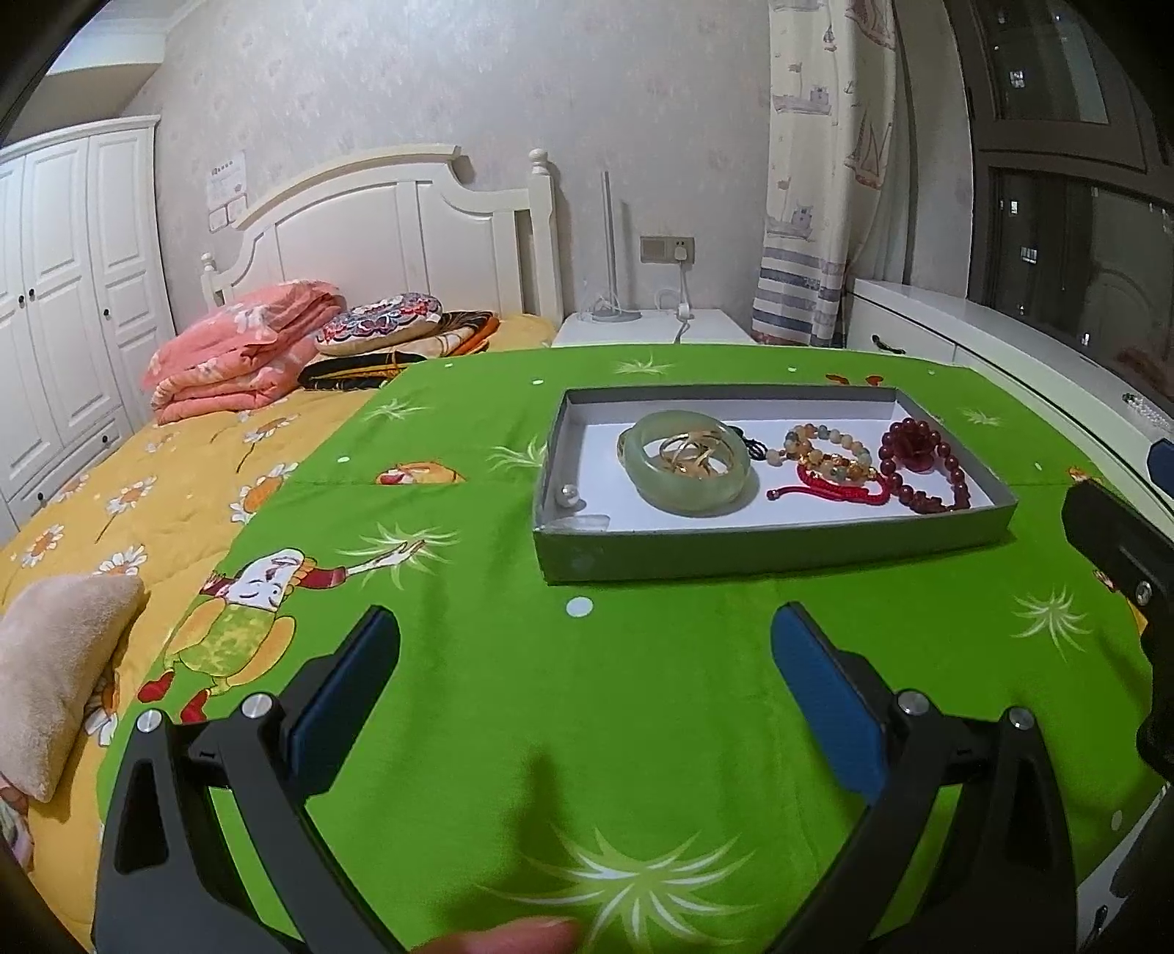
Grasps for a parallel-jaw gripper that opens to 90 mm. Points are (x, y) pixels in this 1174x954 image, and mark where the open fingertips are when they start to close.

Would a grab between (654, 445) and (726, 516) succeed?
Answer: Yes

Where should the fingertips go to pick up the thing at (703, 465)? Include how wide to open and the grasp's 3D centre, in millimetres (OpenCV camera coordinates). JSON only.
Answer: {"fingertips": [[615, 471], [756, 481]], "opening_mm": 90, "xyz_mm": [63, -4, 279]}

